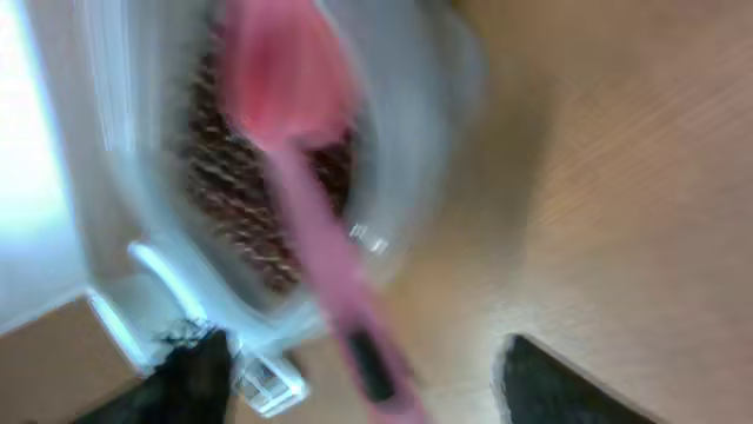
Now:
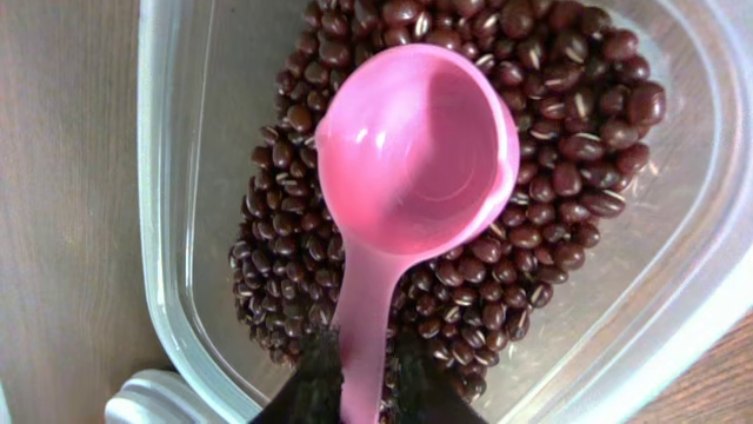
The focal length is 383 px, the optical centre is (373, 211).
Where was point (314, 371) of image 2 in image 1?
on the gripper
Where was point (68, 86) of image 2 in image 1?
out of view
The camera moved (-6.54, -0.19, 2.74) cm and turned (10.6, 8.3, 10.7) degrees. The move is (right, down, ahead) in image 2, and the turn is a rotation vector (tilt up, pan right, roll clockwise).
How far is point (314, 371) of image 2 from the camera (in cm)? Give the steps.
Same point in image 1: it moves with the camera, so can't triangulate
Estimated depth ≈ 7.1 cm
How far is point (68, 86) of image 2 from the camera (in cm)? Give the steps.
Same point in image 1: out of view, so can't triangulate
Estimated depth ≈ 22.6 cm
